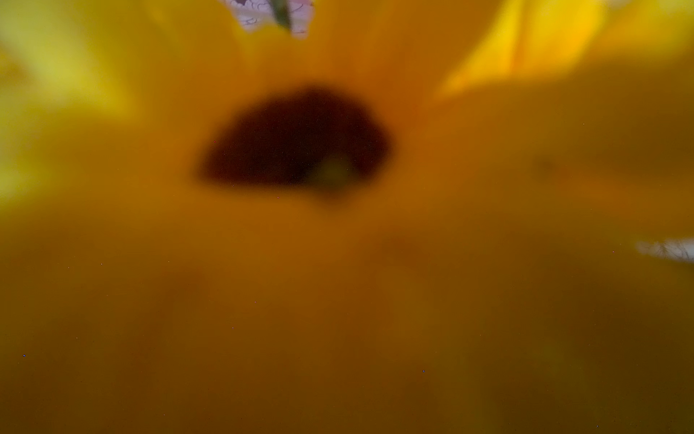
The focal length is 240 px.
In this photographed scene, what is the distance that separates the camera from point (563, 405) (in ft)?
0.15

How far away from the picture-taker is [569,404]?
1.76 inches

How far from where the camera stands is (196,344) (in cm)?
5.4

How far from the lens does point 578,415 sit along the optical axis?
1.72 inches

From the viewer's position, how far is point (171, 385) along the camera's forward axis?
0.05m

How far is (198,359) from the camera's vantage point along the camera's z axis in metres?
0.05

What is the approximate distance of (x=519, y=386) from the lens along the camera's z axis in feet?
0.16

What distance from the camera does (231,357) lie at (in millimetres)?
52

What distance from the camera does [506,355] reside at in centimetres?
5.2
